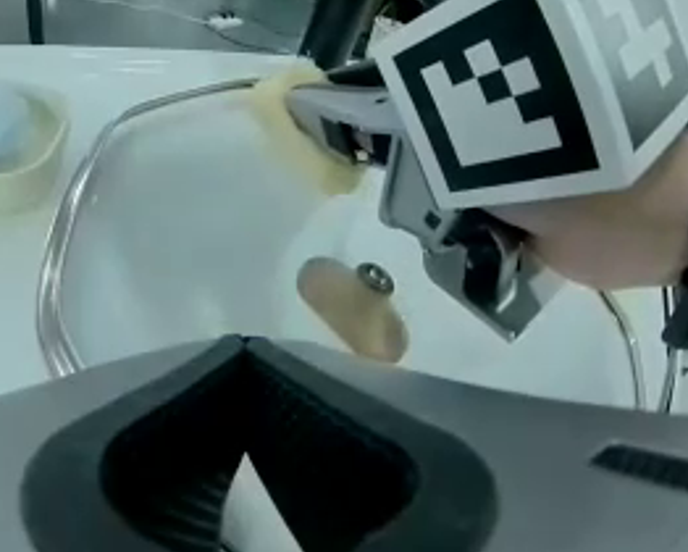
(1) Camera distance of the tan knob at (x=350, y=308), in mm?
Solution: approx. 202 mm
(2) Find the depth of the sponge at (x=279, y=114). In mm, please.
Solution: approx. 229 mm
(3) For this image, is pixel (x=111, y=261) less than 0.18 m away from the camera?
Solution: yep
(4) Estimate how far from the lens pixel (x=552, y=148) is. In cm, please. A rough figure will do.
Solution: approx. 10 cm
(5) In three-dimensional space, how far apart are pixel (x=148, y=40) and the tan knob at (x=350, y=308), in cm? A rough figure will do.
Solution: approx. 169 cm
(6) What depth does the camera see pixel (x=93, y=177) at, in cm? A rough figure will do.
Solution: approx. 14 cm
